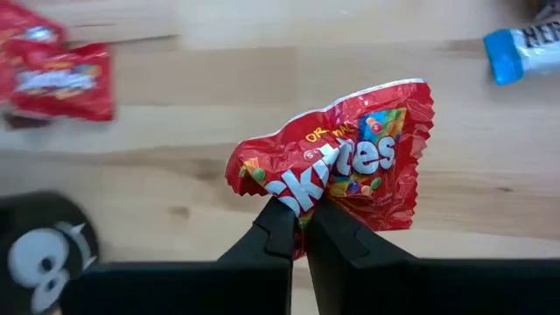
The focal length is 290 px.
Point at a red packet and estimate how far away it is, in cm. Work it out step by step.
Location: (63, 77)
Edge pixels: (57, 117), (60, 48)
Span in the image = √((60 - 57)² + (117 - 48)²) = 69 px
Physical span ≈ 5.9 cm
Distance = focal length · physical span / span in the image = 290 · 5.9 / 69 = 24.8 cm
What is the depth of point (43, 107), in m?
0.246
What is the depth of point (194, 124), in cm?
23.7
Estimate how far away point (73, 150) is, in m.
0.272
